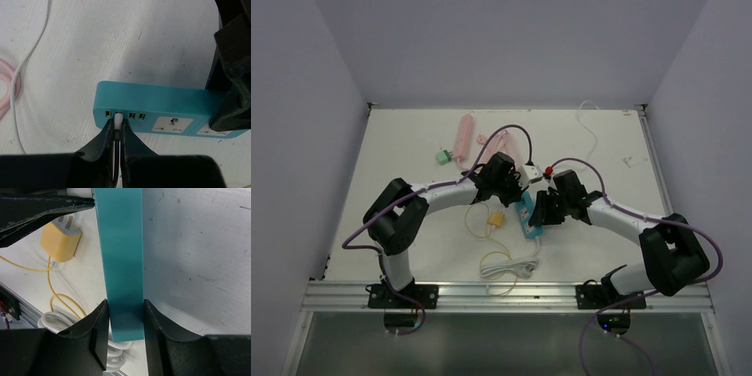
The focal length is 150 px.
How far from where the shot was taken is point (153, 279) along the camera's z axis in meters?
0.16

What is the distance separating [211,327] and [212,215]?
0.335 ft

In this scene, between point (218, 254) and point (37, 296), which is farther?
point (37, 296)

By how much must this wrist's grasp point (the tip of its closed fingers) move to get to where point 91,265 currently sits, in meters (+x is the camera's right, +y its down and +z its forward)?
(-0.047, -0.043, 0.052)

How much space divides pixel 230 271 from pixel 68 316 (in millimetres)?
262

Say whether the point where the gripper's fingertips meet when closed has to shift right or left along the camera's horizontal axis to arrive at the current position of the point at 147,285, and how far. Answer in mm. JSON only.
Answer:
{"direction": "right", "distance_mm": 22}

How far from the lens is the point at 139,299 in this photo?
0.13 meters

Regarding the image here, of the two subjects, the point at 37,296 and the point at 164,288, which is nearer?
the point at 164,288

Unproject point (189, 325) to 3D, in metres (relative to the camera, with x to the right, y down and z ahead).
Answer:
(0.064, 0.043, 0.162)

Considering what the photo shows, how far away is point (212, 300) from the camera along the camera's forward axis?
14.0cm

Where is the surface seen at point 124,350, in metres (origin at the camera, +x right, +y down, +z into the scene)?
(-0.006, 0.103, 0.238)

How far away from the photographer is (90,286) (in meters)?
0.22

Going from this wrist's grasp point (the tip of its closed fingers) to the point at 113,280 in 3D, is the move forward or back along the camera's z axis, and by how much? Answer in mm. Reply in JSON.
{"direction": "back", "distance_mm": 30}

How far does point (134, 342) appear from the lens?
21.8 cm

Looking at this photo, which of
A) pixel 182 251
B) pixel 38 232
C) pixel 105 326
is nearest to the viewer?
pixel 105 326

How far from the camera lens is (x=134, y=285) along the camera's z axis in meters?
0.12

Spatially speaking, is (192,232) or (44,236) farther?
(44,236)

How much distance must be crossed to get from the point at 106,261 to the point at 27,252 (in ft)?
0.75

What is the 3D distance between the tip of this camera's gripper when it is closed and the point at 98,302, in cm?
8.8

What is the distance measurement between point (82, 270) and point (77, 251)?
0.084 ft

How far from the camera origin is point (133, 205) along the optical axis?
0.323 feet

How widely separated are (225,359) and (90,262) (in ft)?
0.62

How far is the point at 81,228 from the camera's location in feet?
0.61

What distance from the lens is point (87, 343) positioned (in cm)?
6.5

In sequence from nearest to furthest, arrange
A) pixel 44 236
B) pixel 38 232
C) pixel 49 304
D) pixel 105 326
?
pixel 105 326 < pixel 44 236 < pixel 38 232 < pixel 49 304

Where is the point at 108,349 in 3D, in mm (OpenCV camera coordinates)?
(-29, 95, 224)
